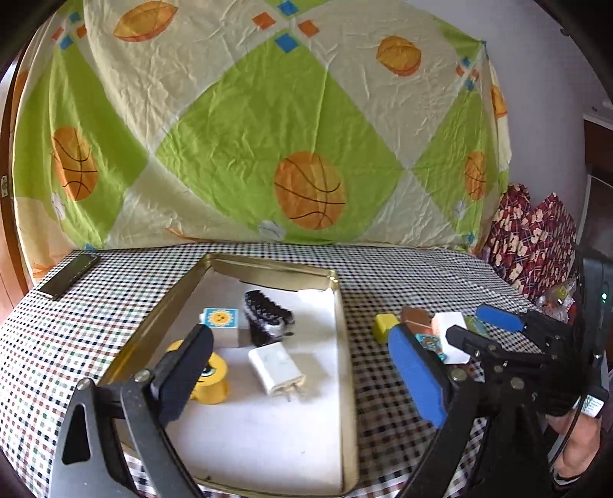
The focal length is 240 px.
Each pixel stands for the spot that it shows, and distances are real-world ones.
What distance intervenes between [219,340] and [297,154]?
0.351 meters

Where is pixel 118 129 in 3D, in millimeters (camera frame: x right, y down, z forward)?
(-349, -256, 295)

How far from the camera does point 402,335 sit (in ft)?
0.313

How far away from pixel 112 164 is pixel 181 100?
18.3 centimetres

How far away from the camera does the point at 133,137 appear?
12.40 inches

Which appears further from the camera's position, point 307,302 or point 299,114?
point 299,114

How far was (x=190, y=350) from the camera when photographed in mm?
84

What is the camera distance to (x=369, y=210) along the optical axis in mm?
510

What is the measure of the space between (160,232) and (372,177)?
469 mm

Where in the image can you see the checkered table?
(96, 307)

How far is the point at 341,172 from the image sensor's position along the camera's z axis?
0.452m

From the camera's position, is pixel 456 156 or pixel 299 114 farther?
pixel 456 156

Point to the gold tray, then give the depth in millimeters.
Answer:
(347, 387), 163 millimeters

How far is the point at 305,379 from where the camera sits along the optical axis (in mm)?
213

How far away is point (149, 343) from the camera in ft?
0.640

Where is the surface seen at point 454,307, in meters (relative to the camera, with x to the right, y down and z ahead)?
(0.289, 0.086, 0.364)

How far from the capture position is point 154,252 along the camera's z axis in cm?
42.4

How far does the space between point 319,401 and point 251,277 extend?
0.699ft
